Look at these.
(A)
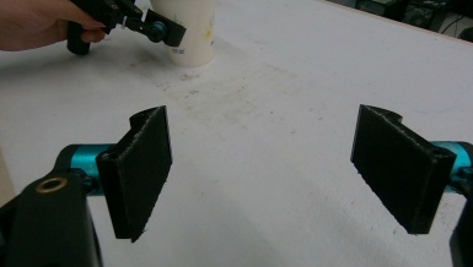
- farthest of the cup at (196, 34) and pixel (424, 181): the cup at (196, 34)
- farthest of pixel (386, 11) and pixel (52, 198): pixel (386, 11)
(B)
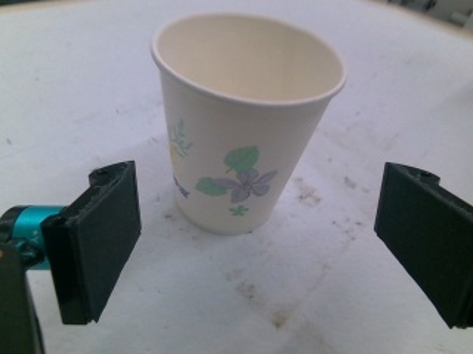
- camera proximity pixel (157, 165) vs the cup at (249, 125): the cup at (249, 125)
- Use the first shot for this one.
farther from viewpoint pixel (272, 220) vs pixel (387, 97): pixel (387, 97)
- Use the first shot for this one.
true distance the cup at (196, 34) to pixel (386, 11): 1.453 m
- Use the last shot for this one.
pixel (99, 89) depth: 0.230 m
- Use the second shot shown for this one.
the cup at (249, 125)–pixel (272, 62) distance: 0.063 m
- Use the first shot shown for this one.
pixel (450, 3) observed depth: 1.430 m
